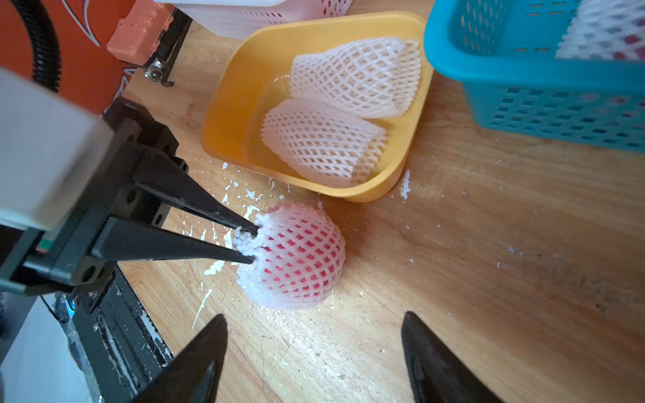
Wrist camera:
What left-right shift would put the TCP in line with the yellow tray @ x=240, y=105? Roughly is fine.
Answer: Left: 106 millimetres
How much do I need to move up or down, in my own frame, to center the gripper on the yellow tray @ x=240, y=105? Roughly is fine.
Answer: Up: 54 millimetres
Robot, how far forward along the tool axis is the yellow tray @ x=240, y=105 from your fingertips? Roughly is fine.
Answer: 267 millimetres
